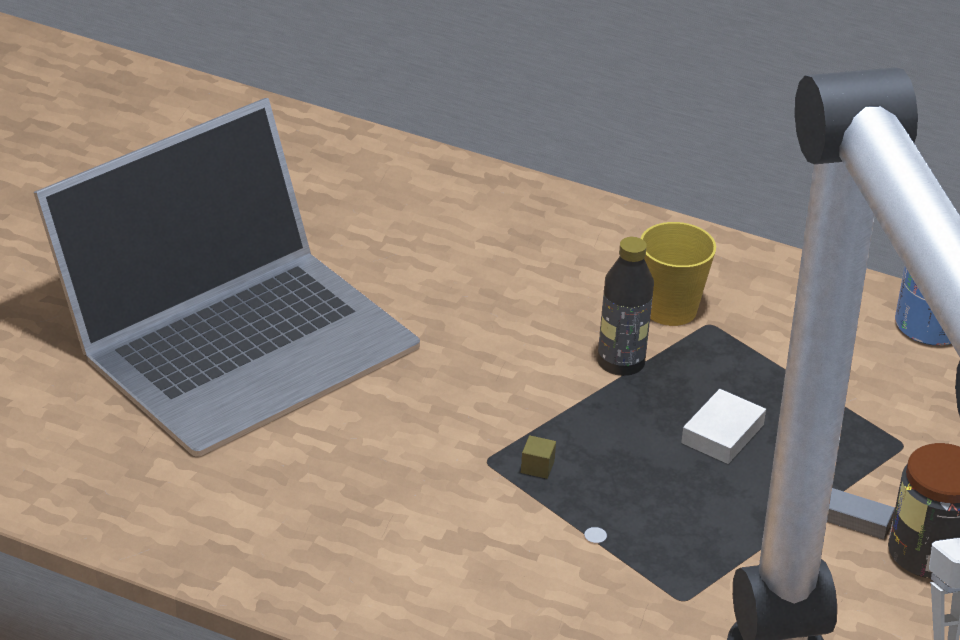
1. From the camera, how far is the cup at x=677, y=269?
2.85 metres
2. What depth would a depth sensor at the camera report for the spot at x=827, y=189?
2.12 metres
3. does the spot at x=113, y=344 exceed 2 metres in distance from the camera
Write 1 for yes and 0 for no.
1
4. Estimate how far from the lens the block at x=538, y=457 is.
2.67 metres
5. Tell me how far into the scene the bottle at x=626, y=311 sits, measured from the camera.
2.78 metres
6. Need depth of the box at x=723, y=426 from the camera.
2.74 metres
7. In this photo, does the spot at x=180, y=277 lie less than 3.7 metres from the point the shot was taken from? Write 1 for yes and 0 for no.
1
